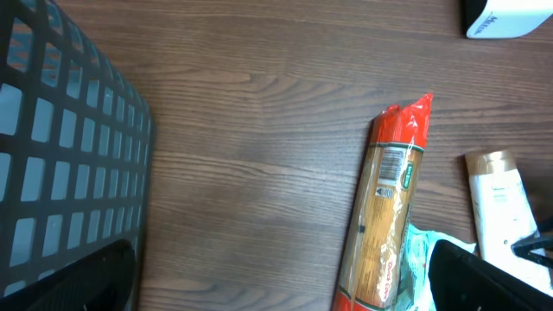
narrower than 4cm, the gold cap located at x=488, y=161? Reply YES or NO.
YES

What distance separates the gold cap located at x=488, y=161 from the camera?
About 33.0cm

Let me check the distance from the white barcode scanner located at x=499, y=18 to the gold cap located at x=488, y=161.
About 18.5cm

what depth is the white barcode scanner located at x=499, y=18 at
About 35.3cm

